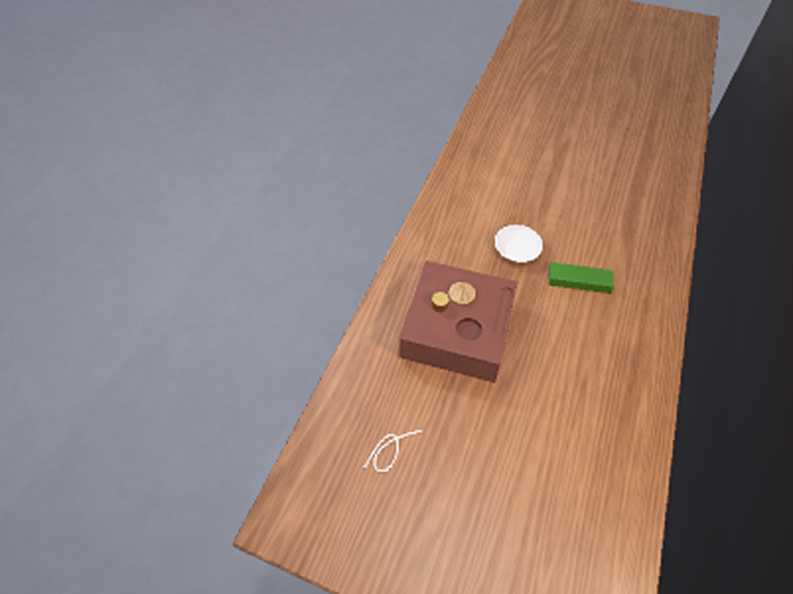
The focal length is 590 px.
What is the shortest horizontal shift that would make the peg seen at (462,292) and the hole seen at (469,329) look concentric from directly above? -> about 73 millimeters
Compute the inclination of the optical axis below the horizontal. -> about 55°
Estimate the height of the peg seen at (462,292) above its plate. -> about 6 millimeters
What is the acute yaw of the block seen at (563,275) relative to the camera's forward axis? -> about 80°
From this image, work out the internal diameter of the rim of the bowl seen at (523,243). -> about 91 millimeters
